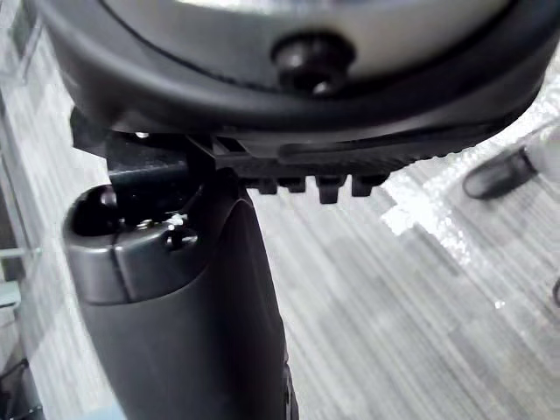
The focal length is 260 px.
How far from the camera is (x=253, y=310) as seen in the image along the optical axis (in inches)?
2.79

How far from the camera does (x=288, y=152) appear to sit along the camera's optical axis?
0.216ft

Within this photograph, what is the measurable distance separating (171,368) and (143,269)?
2.2 cm

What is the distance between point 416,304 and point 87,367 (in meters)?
1.262

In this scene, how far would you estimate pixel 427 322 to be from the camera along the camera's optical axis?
0.593m

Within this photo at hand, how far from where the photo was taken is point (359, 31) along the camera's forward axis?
42 mm

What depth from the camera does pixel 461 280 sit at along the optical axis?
558 millimetres

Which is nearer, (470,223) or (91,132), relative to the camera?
(91,132)

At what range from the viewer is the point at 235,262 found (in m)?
0.066

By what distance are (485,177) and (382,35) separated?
23.51 inches

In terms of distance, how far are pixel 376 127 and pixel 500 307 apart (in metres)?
0.667

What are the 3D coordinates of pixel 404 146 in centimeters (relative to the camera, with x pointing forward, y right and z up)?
(6.5, 2.9, 1.7)

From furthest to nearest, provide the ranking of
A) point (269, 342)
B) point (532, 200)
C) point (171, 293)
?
1. point (532, 200)
2. point (269, 342)
3. point (171, 293)

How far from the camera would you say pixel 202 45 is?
44mm

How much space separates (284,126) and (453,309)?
2.188 ft

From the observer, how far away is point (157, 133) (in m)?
0.058

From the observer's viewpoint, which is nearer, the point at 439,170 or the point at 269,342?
the point at 269,342

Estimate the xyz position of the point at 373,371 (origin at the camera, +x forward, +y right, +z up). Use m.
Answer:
(0.663, 0.219, -0.392)

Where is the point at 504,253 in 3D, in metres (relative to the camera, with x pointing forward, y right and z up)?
(0.523, 0.432, -0.077)

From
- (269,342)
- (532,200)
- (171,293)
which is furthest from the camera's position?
(532,200)

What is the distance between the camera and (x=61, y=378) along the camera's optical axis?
124.7 cm

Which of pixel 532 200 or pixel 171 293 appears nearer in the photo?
pixel 171 293

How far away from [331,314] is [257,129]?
718 mm
